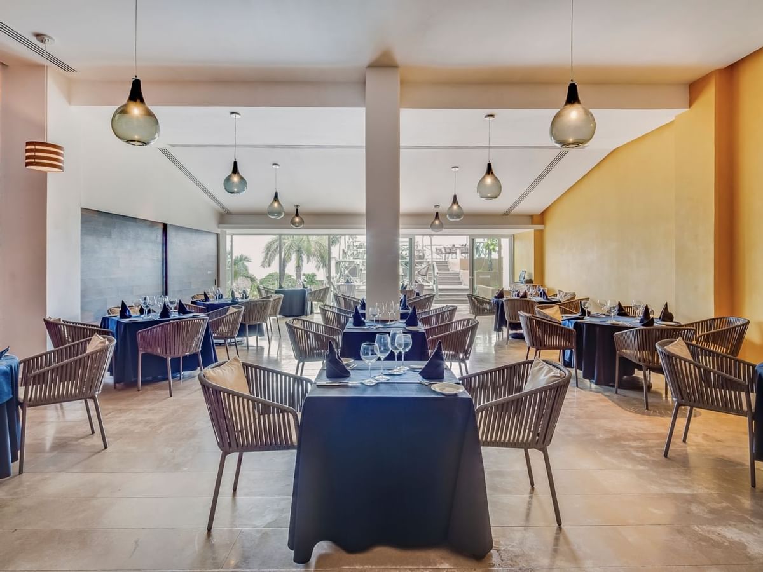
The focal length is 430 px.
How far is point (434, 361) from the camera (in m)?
2.406
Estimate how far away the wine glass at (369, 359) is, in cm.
248.0
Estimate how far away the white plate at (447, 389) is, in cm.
216.2
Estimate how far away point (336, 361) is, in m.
2.389
